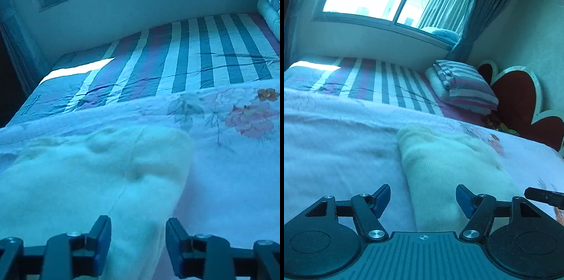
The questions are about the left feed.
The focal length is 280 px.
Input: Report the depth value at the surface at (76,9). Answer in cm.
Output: 177 centimeters
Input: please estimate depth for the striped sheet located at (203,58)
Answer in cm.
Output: 117 centimeters
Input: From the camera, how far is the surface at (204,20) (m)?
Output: 1.61 meters
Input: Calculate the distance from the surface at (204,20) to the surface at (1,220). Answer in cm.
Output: 171 centimeters
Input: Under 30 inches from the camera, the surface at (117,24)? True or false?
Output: False
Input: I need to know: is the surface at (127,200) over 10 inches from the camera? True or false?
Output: False
